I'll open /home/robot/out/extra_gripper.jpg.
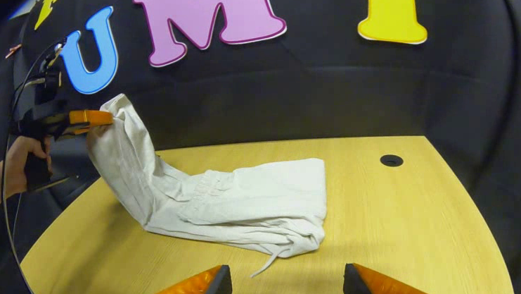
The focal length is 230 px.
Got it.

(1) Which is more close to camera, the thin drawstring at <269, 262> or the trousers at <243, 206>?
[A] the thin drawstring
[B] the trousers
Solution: [A]
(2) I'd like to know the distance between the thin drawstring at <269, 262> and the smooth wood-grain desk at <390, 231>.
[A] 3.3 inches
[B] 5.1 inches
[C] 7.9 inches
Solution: [C]
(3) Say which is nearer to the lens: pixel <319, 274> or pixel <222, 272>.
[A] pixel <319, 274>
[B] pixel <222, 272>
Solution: [B]
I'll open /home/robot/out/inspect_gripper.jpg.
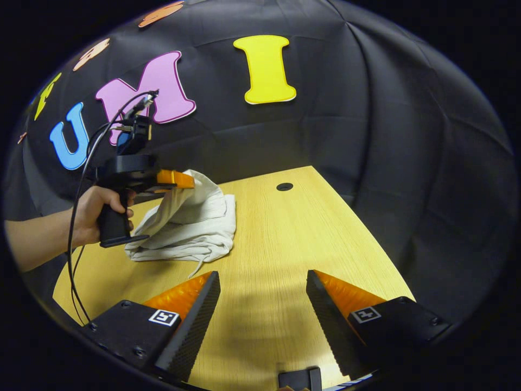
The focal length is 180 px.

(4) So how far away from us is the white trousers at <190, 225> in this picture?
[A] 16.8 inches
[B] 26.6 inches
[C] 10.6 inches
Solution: [A]
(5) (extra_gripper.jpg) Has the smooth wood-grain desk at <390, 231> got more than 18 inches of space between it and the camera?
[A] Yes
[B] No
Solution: [B]
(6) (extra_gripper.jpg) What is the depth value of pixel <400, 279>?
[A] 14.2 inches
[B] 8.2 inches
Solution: [B]
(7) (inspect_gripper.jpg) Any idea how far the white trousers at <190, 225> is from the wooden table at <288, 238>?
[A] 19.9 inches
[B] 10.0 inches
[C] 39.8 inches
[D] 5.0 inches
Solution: [B]
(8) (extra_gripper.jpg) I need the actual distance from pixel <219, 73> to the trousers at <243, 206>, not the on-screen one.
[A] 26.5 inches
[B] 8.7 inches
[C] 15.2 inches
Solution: [C]
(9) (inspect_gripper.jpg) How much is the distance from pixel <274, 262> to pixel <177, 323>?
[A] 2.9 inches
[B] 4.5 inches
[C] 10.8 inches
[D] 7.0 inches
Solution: [C]
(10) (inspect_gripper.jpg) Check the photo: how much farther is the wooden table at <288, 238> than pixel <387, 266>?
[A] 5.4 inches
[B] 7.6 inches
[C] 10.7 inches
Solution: [A]
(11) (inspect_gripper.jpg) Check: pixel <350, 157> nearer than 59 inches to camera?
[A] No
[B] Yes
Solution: [B]
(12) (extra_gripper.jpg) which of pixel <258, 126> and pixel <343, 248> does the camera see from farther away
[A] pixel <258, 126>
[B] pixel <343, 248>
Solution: [A]
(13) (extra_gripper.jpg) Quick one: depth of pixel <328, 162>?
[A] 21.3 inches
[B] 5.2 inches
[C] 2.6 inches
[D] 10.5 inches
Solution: [A]
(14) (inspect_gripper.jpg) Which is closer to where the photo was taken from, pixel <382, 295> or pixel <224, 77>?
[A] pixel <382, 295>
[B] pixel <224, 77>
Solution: [A]
